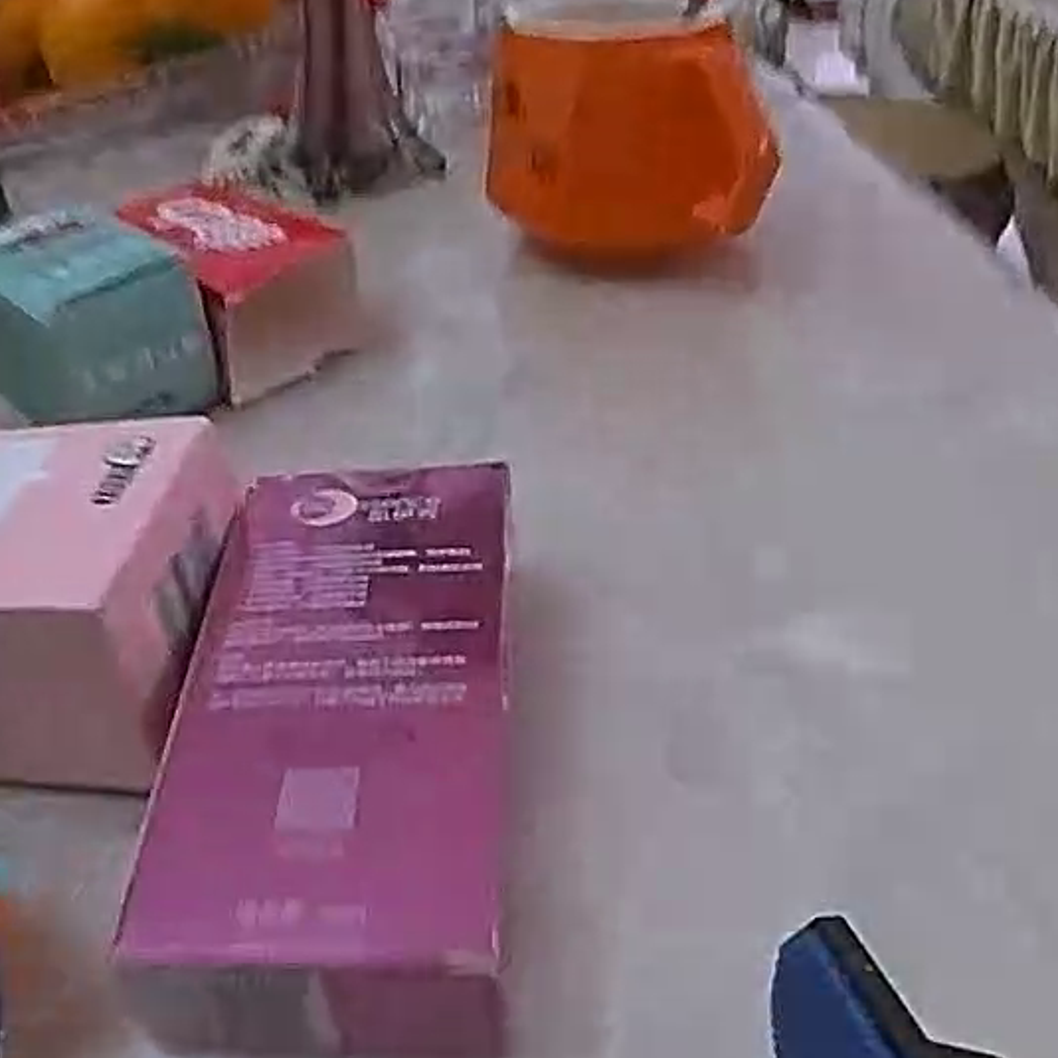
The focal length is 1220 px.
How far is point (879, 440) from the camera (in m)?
0.29
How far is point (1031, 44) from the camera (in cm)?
86.5
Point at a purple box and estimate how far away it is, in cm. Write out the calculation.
Position in the image: (345, 744)
Edges: (162, 757), (510, 764)
Size in the image = √((510 - 162)² + (764 - 757)²) = 348 px
Actual size ≈ 5.6 cm
Distance = focal length · actual size / size in the image = 1220 · 5.6 / 348 = 19.6 cm
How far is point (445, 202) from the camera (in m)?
0.45
